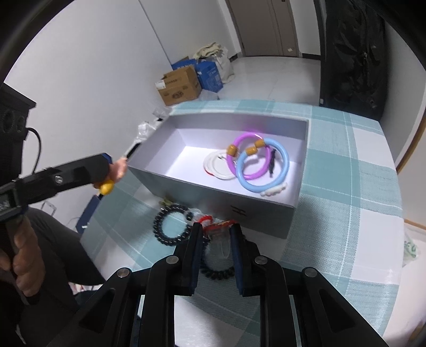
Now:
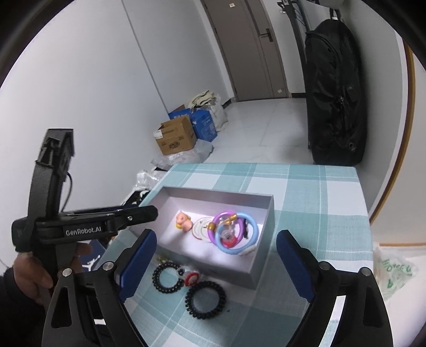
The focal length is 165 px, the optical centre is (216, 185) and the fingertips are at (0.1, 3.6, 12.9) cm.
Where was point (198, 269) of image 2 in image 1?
[213, 210]
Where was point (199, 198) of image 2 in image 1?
[213, 127]
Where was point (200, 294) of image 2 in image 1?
[215, 246]
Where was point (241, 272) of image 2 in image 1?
[278, 205]
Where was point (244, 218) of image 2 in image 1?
[272, 146]
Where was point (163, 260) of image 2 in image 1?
[167, 203]
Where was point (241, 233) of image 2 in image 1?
[267, 167]
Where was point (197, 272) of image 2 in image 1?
[210, 216]
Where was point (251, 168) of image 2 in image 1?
[269, 105]
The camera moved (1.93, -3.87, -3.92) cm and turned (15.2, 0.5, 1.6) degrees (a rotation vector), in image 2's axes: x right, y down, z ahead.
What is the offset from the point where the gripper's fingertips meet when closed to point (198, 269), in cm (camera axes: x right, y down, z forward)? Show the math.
In image 1: (213, 210)
Lens distortion: too large to triangulate
Depth: about 17.5 cm
Right of the camera: about -2.1 cm
Down from the camera: about 9.9 cm
From the fingertips = (right, down, depth) - fingertips = (-2.1, 9.9, 17.5) - (0.1, 3.6, 12.9) = (-2.2, 6.3, 4.6) cm
Between the fingers? no
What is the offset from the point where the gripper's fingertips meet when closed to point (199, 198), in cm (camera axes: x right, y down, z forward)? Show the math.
In image 1: (213, 127)
Lens distortion: too large to triangulate
Depth: about 24.4 cm
Right of the camera = (x - centre x) * depth / focal length = (199 - 216) * 24.4 / 165 = -2.5 cm
Down from the camera = (y - centre y) * depth / focal length = (198 - 185) * 24.4 / 165 = 1.9 cm
From the fingertips = (right, down, depth) - fingertips = (-2.5, 1.9, 24.4) - (0.1, 3.6, 12.9) = (-2.6, -1.7, 11.5) cm
Between the fingers? no
